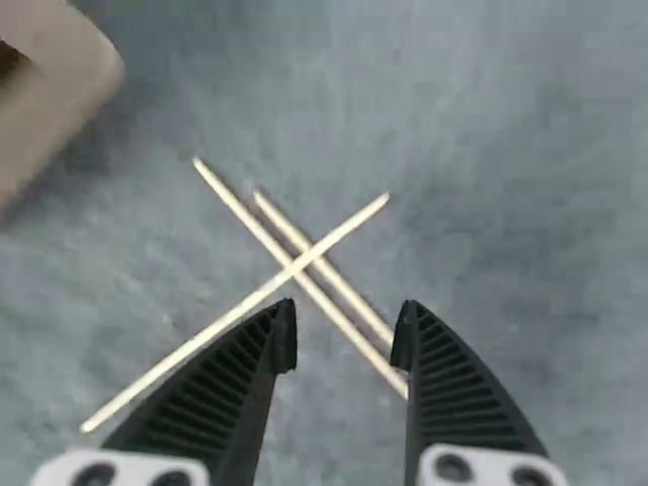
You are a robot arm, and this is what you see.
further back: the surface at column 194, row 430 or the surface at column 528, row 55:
The surface at column 528, row 55.
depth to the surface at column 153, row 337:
23.9 cm.
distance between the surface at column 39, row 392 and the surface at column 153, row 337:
6.3 cm.
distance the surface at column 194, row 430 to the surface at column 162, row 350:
16.9 cm.
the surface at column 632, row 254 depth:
26.2 cm.
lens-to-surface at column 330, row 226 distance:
24.5 cm.
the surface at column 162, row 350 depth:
24.0 cm.
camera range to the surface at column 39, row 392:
23.6 cm.
